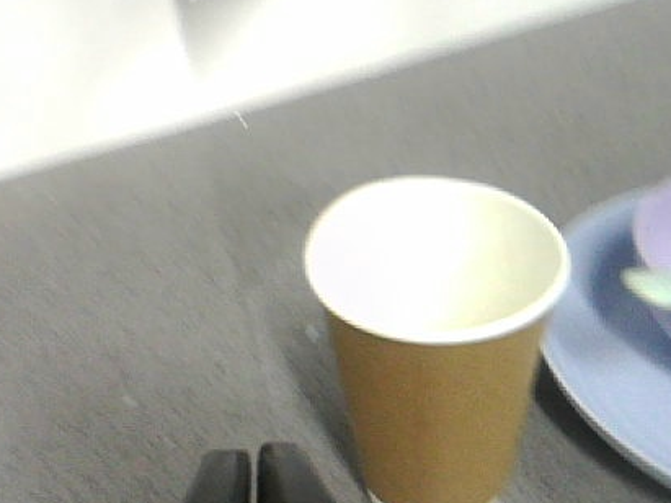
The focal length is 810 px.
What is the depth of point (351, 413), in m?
0.315
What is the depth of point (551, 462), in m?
0.361
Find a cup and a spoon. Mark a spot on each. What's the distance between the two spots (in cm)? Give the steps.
Cup: pixel (438, 275), depth ≈ 33.0 cm
Spoon: pixel (666, 289), depth ≈ 31.9 cm
Offset across the image ≈ 8.7 cm
Depth offset = 33.0 - 31.9 = 1.1 cm
Straight-line distance = √(offset across the image² + depth offset²) = √(8.7² + 1.1²) = 8.8 cm
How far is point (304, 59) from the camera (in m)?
0.671
